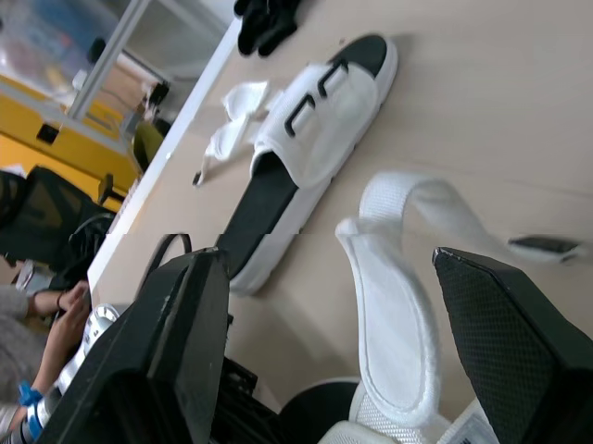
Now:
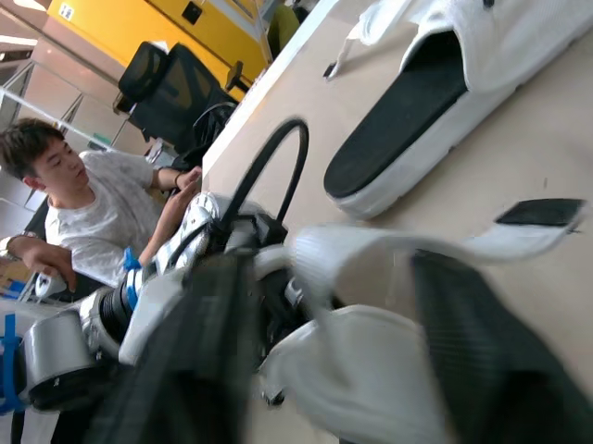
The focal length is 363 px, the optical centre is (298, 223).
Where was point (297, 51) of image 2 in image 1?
[165, 163]
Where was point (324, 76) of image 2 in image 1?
[193, 183]
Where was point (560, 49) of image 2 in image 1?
[347, 152]
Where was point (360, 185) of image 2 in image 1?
[240, 271]
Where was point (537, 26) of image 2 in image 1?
[328, 141]
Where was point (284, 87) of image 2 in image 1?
[160, 195]
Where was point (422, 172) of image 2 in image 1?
[284, 250]
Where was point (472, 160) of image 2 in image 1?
[316, 234]
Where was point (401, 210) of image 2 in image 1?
[277, 283]
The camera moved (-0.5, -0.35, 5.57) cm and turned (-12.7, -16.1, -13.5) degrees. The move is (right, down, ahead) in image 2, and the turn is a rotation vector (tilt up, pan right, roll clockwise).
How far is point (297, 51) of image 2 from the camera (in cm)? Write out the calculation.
Match in image 1: (165, 163)
Lens distortion: small
Corrected for the turn = (165, 163) rotated by (12.7, 16.1, 13.5) degrees = (294, 63)
Shift in y = 63 - 51 = 12 px
Pixels from centre = 63 - 223 = -160 px
Depth = (focal length × move down - pixels from centre × move ahead) / shift = (363 × (-0.35) - (-160) × 5.57) / 12 = (-127.05 - (-891.2)) / 12 = 764.15 / 12 = 63.7 cm
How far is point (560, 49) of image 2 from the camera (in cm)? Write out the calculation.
Match in image 1: (347, 152)
Lens distortion: small
Corrected for the turn = (347, 152) rotated by (12.7, 16.1, 13.5) degrees = (494, 82)
Shift in x = 494 - 560 = -66 px
Pixels from centre = 494 - 298 = 196 px
Depth = (focal length × move right - pixels from centre × move ahead) / shift = (363 × (-0.5) - 196 × 5.57) / (-66) = (-181.5 - 1091.72) / (-66) = -1273.22 / (-66) = 19.3 cm
